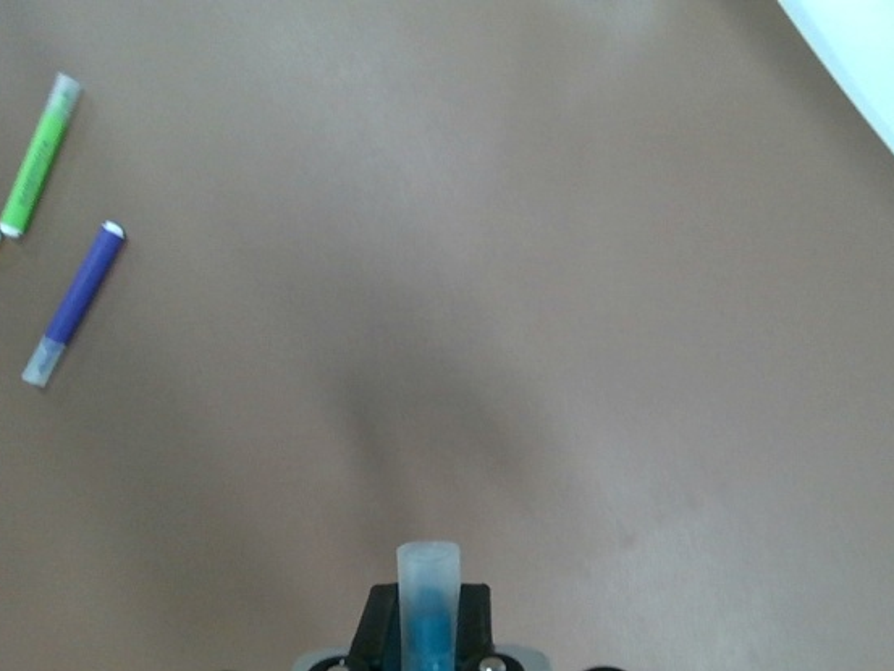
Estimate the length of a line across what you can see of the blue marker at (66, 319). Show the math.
Actual span ≈ 13.3 cm
Edge pixels: (31, 384), (117, 225)
Span in the image = √((117 − 31)² + (384 − 225)²) = 181 px
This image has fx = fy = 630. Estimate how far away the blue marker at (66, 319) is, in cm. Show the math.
Distance = focal length × actual span / span in the image = 630 × 13.3 / 181 = 46.3 cm
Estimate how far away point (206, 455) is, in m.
0.440
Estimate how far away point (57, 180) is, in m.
0.487
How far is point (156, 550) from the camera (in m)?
0.436
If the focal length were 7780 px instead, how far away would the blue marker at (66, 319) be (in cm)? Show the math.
Distance = focal length × actual span / span in the image = 7780 × 13.3 / 181 = 571.7 cm
